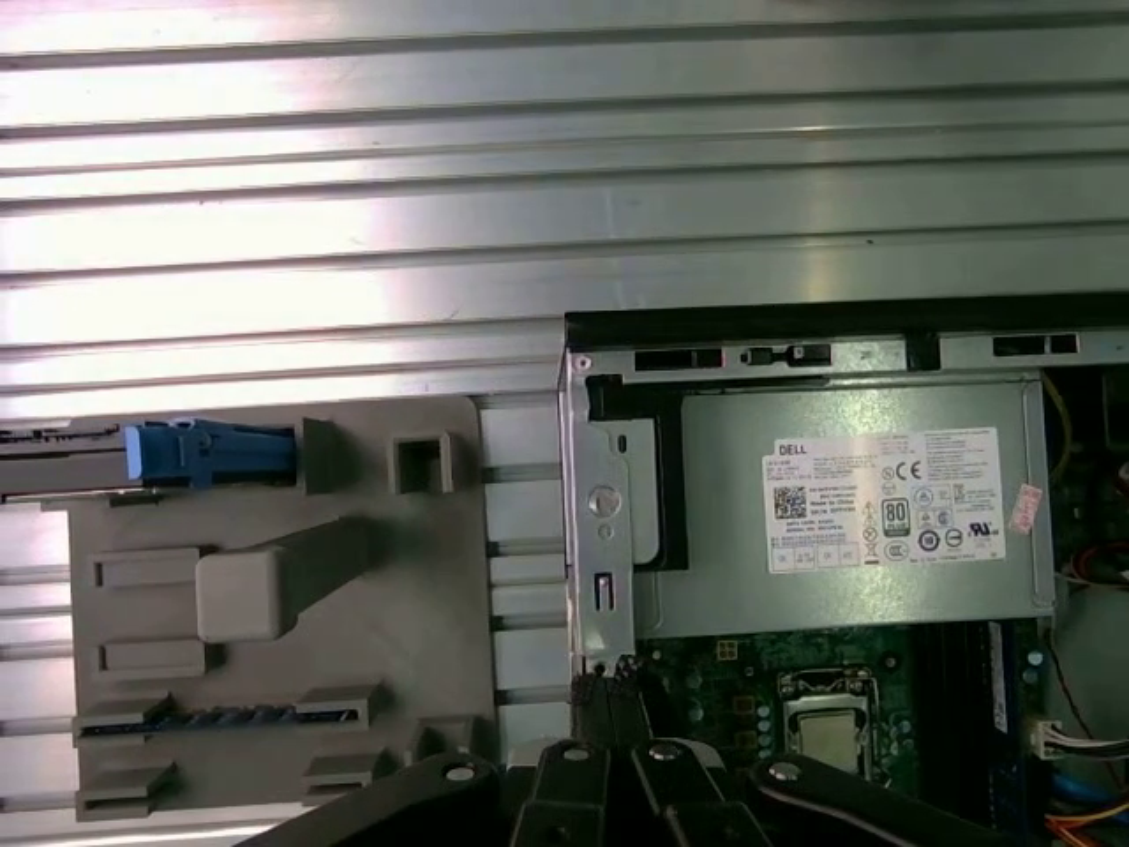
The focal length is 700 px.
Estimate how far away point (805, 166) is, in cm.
38.4
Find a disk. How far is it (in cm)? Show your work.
Location: (194, 450)
Endpoints: (211, 420), (211, 486)
Apparent size = 486 - 420 = 66 px
Physical size ~ 2.4 cm
Depth = focal length * physical size / apparent size = 700 * 2.4 / 66 = 25.5 cm
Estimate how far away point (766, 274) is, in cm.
38.2
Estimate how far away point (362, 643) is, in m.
0.366
